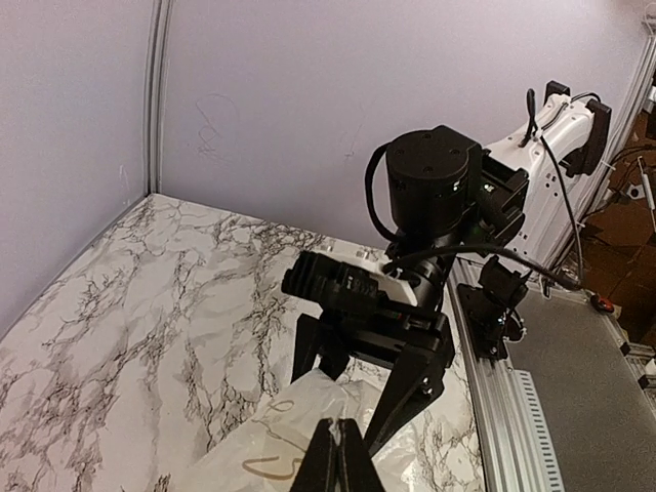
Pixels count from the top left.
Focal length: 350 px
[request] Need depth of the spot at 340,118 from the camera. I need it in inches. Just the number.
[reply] 25.9
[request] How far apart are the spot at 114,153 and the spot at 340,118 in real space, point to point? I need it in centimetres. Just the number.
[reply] 46.6
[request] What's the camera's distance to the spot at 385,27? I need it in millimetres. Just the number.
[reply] 550
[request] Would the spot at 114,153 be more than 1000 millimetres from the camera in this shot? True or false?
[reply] false
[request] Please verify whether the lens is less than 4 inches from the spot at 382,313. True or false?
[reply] false
